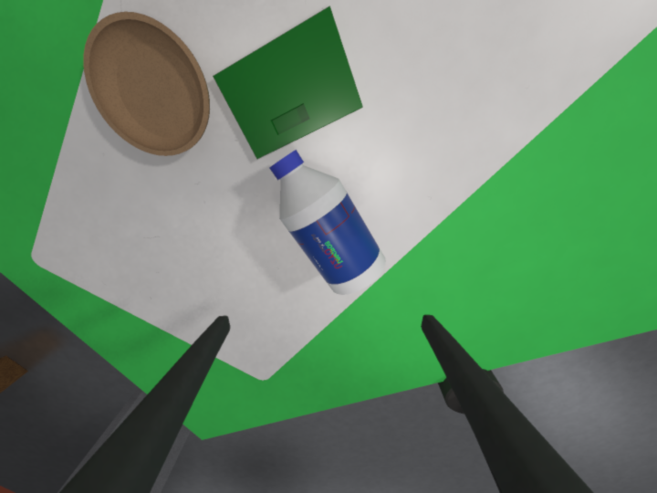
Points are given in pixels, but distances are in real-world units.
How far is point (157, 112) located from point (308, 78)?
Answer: About 0.15 m
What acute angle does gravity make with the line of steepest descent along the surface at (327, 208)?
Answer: About 63 degrees
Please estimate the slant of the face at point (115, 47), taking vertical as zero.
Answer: About 48 degrees
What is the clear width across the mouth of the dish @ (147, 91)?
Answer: About 0.10 m
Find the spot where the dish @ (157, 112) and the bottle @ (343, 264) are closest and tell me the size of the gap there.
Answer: About 0.07 m
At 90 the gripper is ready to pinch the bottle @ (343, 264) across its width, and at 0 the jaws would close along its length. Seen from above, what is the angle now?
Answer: About 58 degrees
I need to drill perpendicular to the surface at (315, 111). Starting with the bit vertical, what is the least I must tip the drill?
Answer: About 0 degrees
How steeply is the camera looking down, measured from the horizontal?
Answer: About 64 degrees
